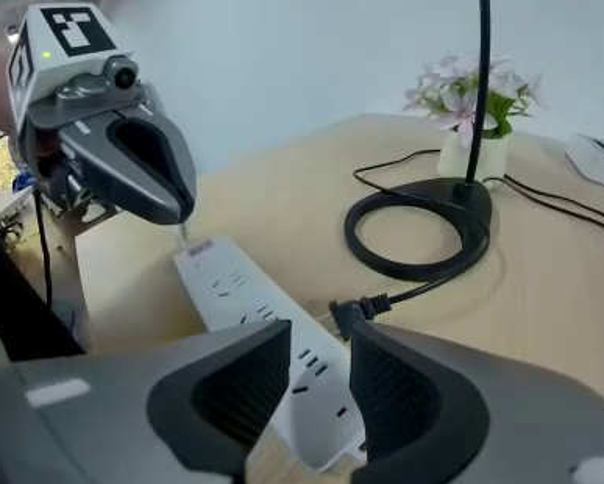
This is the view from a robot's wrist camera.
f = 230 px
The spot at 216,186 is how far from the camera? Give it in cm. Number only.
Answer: 39.6
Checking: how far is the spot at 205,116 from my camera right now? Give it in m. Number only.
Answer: 1.531
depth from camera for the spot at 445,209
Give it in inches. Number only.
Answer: 9.5
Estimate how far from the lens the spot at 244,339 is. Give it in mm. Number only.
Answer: 96
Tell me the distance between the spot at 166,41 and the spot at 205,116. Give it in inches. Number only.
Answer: 30.6
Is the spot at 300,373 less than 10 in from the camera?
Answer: yes
